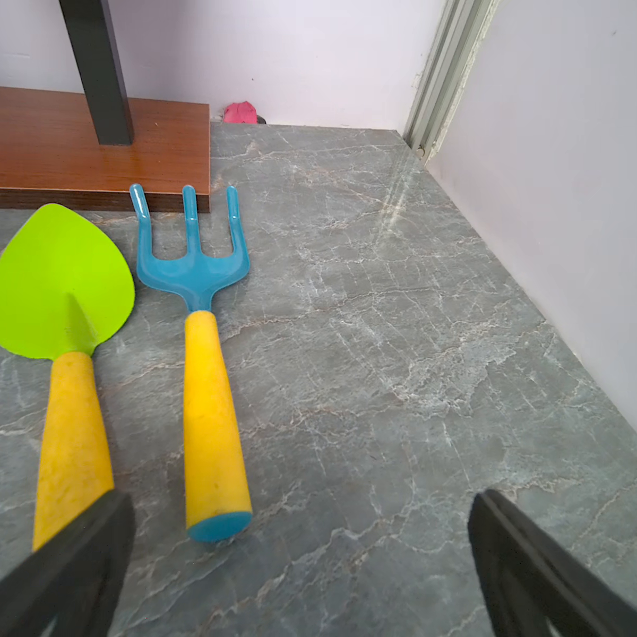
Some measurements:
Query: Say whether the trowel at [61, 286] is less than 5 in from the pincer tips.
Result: no
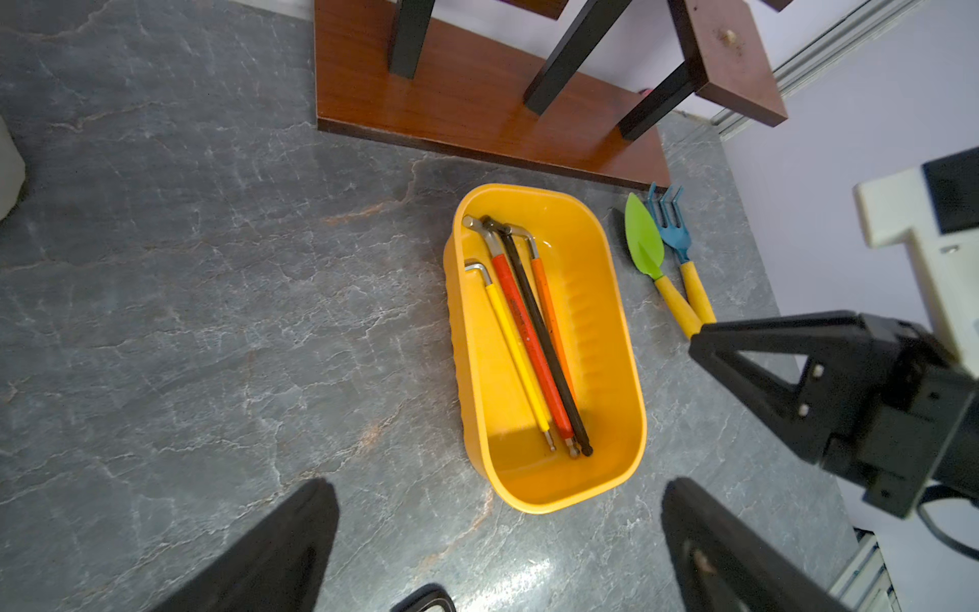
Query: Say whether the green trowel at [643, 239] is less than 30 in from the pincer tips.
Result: yes
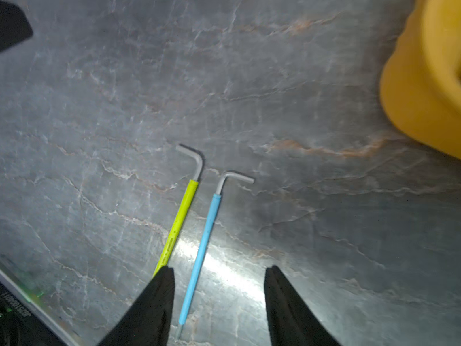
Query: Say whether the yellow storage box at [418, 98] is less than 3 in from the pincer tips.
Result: no
